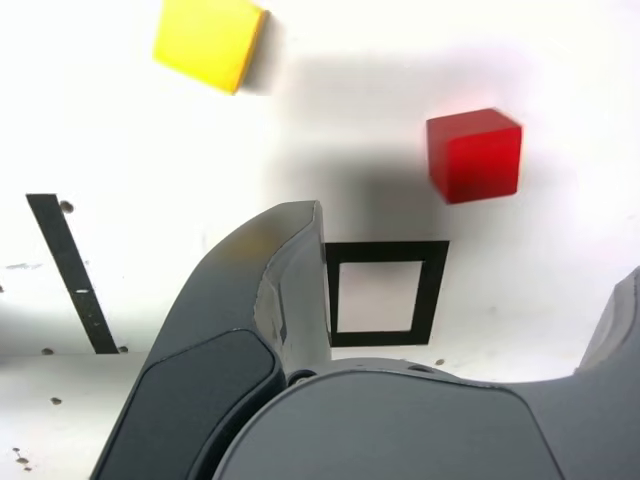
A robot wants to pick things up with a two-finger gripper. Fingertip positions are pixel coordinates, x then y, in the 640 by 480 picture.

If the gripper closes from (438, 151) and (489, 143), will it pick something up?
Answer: No

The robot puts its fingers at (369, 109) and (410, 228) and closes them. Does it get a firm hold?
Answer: No

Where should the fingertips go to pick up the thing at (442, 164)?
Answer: [[462, 82], [466, 207]]

